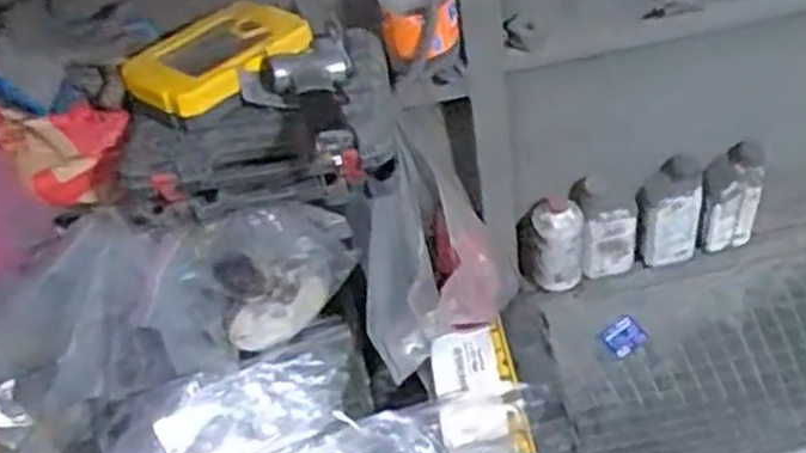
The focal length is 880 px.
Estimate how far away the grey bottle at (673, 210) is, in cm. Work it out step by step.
Endpoints: (673, 155), (676, 264)
Physical span ~ 18.2 cm
Span in pixels = sqrt((676 - 673)**2 + (264 - 155)**2) = 109 px
Depth = focal length * physical span / span in pixels = 880 * 18.2 / 109 = 146.9 cm
